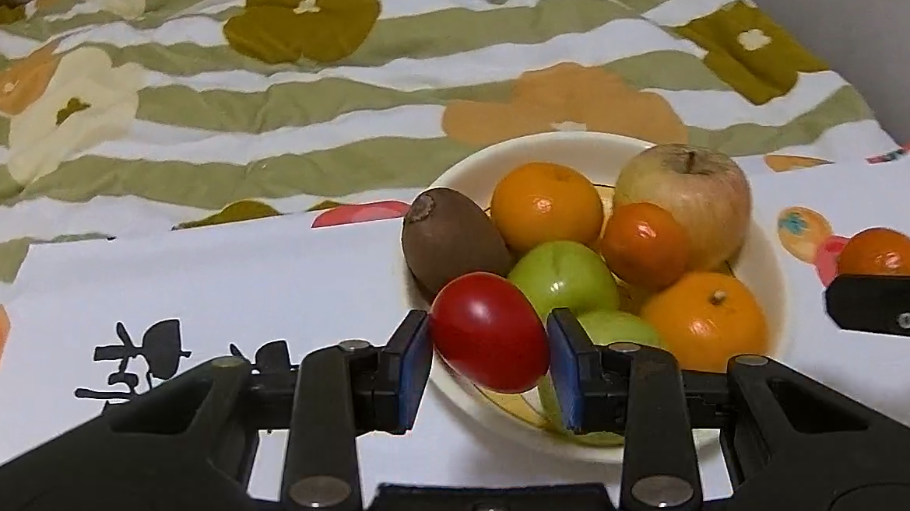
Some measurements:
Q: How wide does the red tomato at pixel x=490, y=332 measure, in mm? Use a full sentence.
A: The physical width of the red tomato at pixel x=490, y=332 comes out to 34mm.
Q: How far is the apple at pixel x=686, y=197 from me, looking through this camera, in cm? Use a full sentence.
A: The camera is separated from the apple at pixel x=686, y=197 by 26.6cm.
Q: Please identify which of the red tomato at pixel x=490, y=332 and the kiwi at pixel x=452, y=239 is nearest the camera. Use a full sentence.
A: The nearer to the camera, of the red tomato at pixel x=490, y=332 and the kiwi at pixel x=452, y=239, is the red tomato.
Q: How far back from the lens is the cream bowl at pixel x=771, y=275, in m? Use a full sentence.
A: The range from the camera to the cream bowl at pixel x=771, y=275 is 0.278m.
